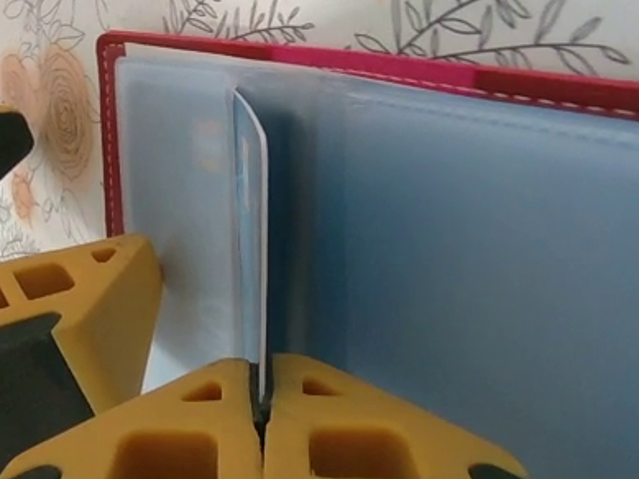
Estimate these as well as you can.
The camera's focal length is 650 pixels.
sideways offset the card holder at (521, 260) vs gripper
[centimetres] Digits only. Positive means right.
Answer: 3.4
